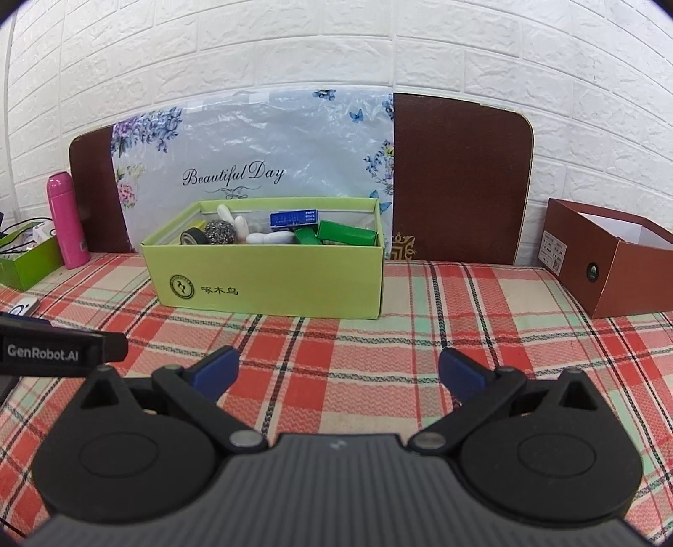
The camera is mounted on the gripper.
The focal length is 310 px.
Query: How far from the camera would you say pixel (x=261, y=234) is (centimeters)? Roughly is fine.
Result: 35 cm.
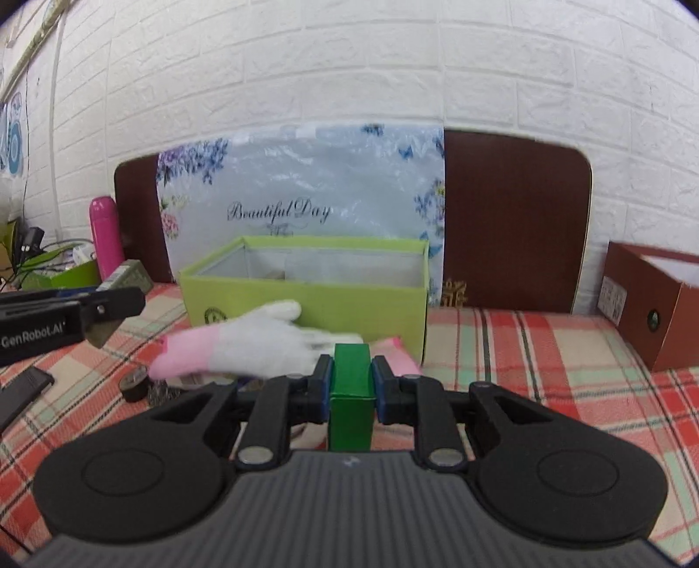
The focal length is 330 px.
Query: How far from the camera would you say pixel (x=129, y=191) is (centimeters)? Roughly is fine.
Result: 52 cm.
